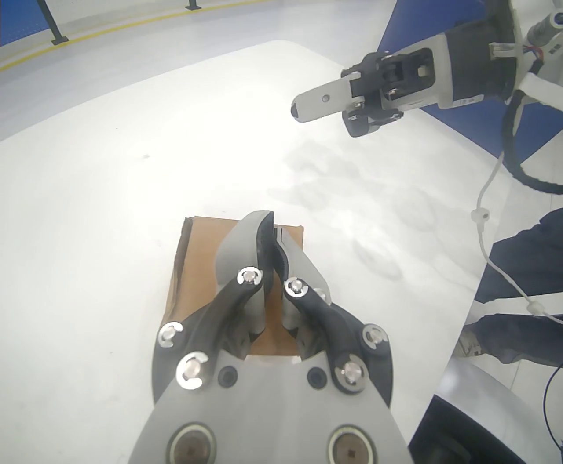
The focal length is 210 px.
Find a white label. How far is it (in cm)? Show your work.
Position in the image: (476, 99)
Edge pixels: (452, 104), (483, 97)
Size in pixels = √((483 - 452)² + (104 - 97)²) = 32 px
Actual size ≈ 2.1 cm
Depth = focal length · actual size / size in pixels = 210 · 2.1 / 32 = 13.8 cm
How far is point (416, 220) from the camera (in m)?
0.276
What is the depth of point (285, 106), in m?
0.369
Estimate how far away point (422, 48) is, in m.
0.133
